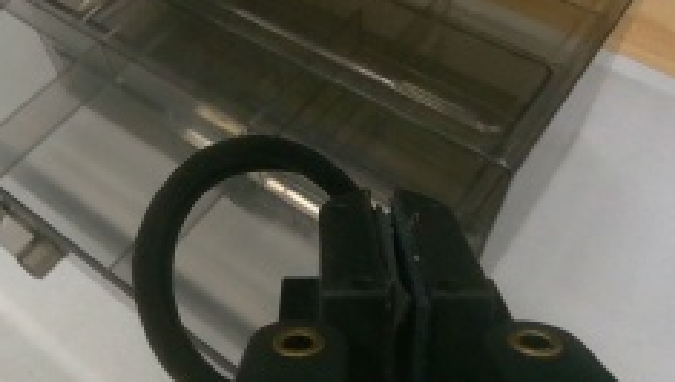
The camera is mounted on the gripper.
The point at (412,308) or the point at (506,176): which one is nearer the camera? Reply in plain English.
Of the point at (412,308) and the point at (506,176), the shallower in depth is the point at (412,308).
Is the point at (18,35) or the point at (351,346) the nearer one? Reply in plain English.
Looking at the point at (18,35) and the point at (351,346), the camera sits closer to the point at (351,346).
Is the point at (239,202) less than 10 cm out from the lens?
Nope
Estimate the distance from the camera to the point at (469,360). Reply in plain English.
The distance from the camera to the point at (469,360) comes out to 7.8 cm.
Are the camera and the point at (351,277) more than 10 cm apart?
Nope
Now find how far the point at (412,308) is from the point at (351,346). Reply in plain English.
The distance from the point at (351,346) to the point at (412,308) is 0.9 cm.
